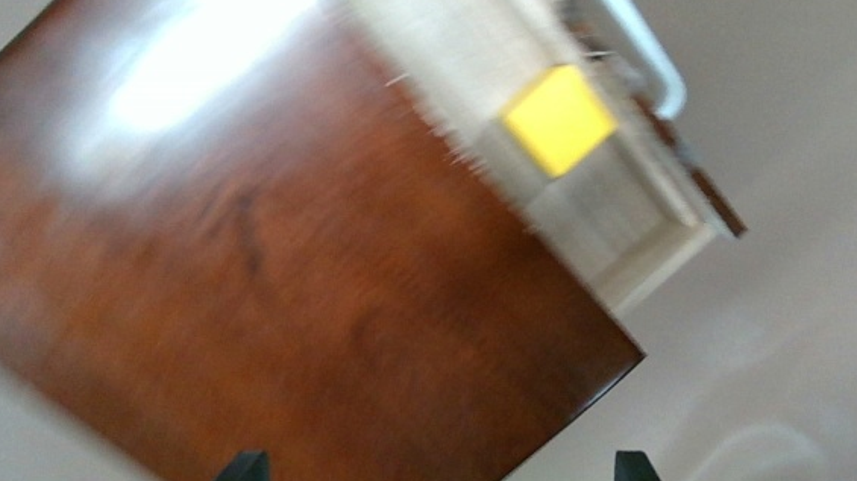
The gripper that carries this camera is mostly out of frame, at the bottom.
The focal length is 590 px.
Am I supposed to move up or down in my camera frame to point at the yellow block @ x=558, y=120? up
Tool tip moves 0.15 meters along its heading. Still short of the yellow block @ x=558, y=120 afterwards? yes
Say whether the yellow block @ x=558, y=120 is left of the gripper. no
